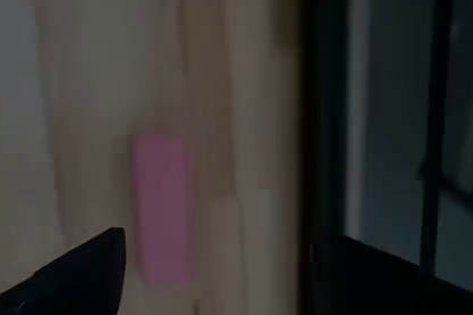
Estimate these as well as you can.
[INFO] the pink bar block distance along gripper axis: 6 cm.
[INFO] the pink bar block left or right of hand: Left.
